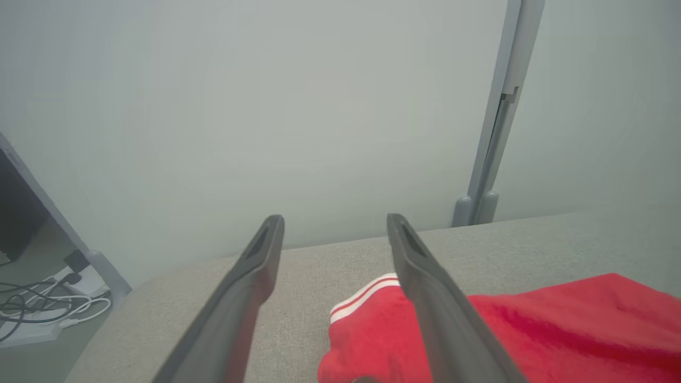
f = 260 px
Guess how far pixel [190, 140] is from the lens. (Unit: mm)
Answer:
about 499 mm
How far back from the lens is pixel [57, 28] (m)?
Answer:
about 0.369 m
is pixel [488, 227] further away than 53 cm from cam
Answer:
no
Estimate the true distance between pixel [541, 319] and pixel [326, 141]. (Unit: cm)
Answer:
about 44.6 cm
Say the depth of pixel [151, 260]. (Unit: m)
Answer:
about 0.649 m
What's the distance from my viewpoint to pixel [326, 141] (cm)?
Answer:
about 54.2 cm
